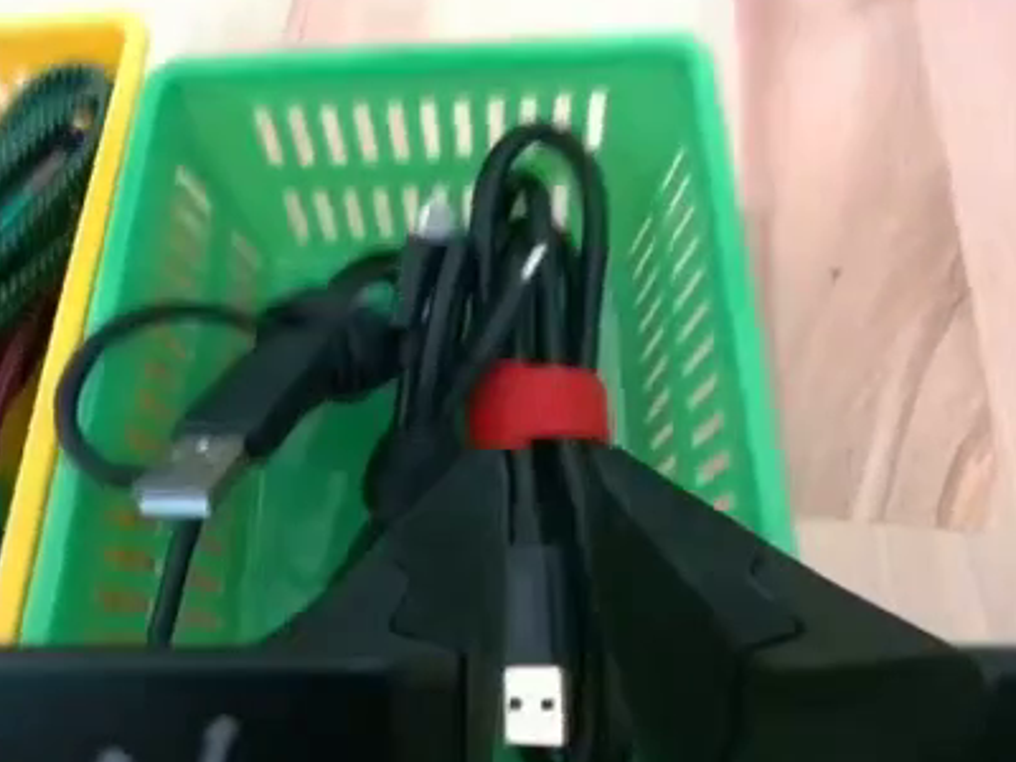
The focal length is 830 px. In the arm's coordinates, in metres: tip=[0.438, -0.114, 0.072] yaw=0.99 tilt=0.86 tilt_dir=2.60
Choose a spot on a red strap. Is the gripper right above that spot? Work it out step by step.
Red strap: pixel (539, 402)
Going straight down, the gripper lands at: (545, 564)
Gap right in the image ≈ 0.000 m
Gap up in the image ≈ 0.029 m
Image right, in the arm's axes = (cos(yaw), sin(yaw)) = (cos(0.99), sin(0.99)) = (0.549, 0.836)
Image up, in the arm's axes = (-sin(yaw), cos(yaw)) = (-0.836, 0.549)
Move = gap right × image right + gap up × image up = 0.000 × (0.549, 0.836) + 0.029 × (-0.836, 0.549) = (-0.024, 0.016) m
Goal = tip + move = (0.438, -0.114) + (-0.024, 0.016) = (0.414, -0.098) m
Length of the move = √((-0.024)² + 0.016²) = 0.029 m
Lined up (within 0.02 m)? 0.029 ≥ 0.02, so no
